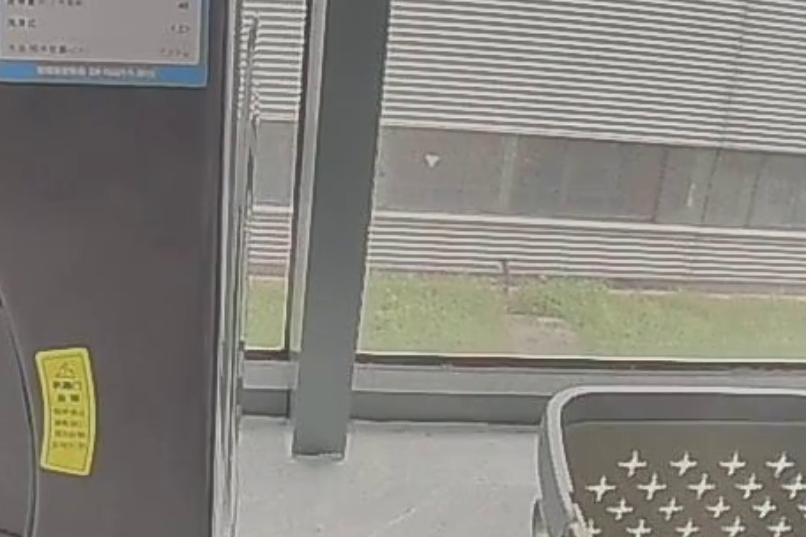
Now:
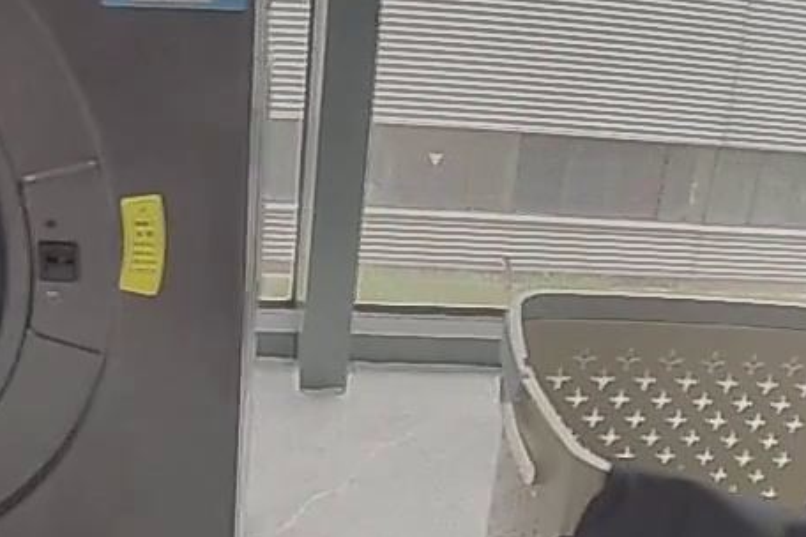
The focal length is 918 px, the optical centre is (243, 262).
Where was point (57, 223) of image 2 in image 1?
out of view
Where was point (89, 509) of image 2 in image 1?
out of view
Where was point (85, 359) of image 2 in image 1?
out of view
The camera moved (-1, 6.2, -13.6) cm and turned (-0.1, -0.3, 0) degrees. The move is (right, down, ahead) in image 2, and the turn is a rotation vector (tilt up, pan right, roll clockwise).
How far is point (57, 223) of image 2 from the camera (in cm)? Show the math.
Same point in image 1: out of view, so can't triangulate
Depth ≈ 47.0 cm
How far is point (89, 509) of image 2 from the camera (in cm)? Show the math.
Same point in image 1: out of view, so can't triangulate
Depth ≈ 53.8 cm
